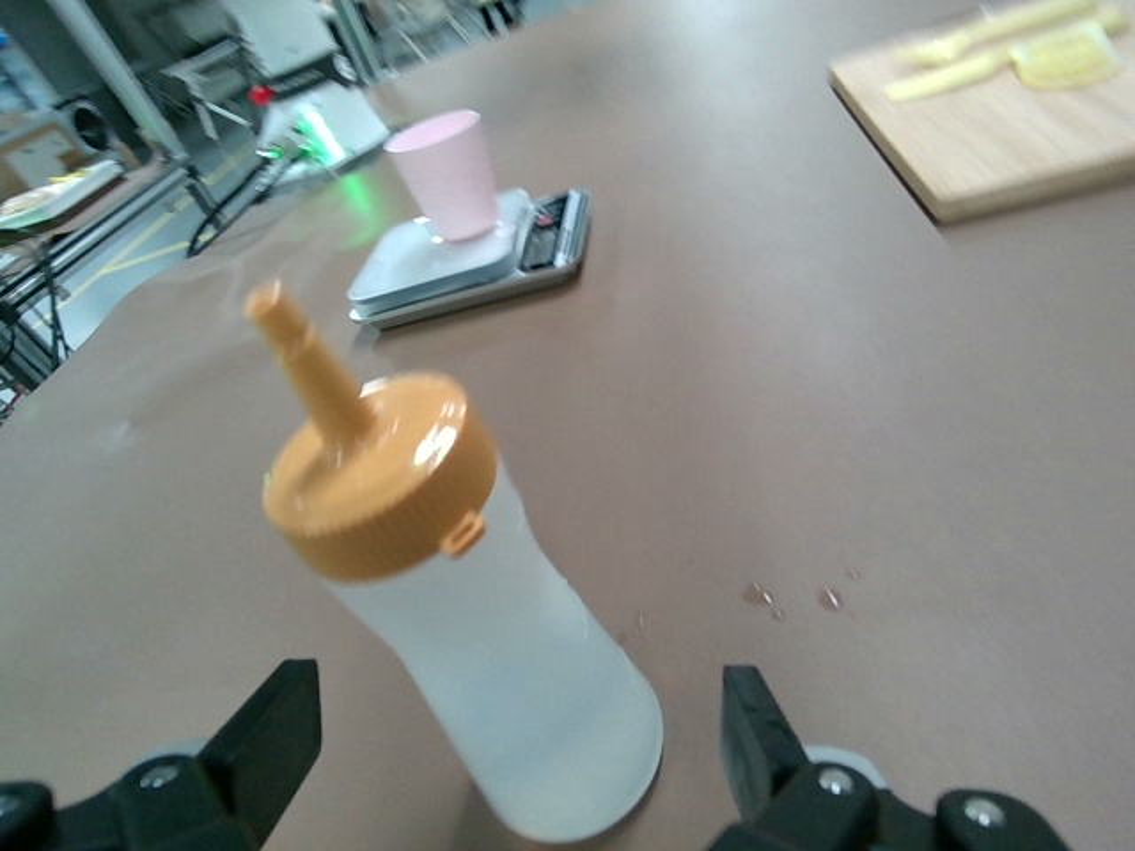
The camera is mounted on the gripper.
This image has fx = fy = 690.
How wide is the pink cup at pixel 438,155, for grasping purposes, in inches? ~2.7 in.
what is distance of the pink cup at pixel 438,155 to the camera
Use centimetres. ~51.5 cm.
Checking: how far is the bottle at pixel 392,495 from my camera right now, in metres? ~0.139 m.
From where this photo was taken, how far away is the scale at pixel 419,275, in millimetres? ~550 mm.
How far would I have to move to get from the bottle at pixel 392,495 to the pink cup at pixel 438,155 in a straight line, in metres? ~0.441 m.
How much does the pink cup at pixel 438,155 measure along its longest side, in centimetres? ~10.0 cm.
